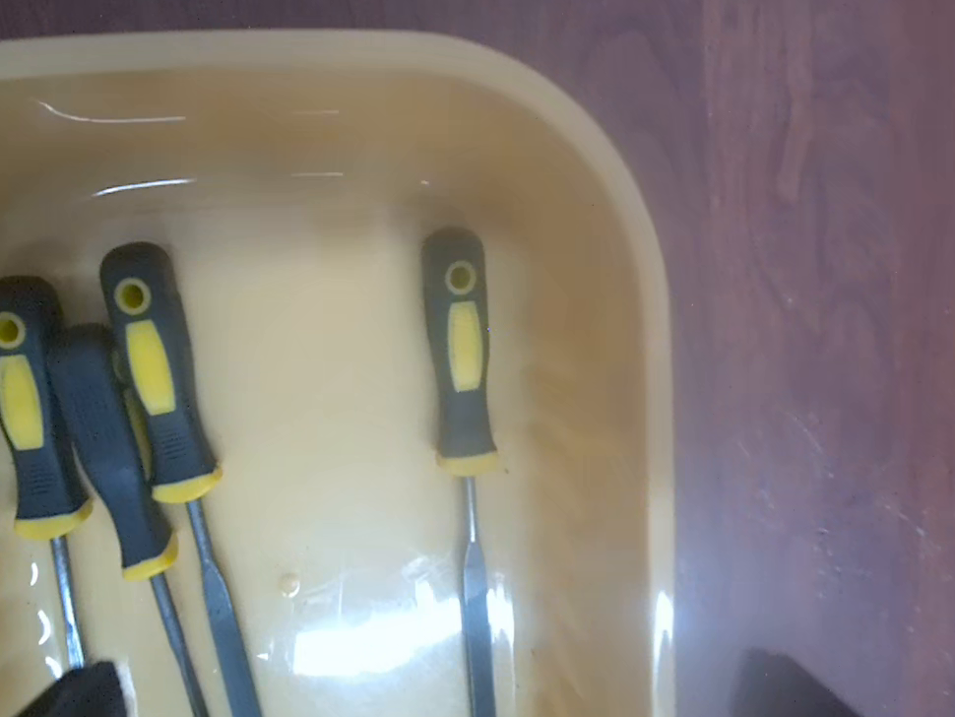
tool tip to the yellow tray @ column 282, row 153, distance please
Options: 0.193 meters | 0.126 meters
0.126 meters

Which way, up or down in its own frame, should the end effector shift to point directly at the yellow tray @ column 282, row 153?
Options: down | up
up

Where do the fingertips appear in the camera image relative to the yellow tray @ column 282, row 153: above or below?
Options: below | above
below

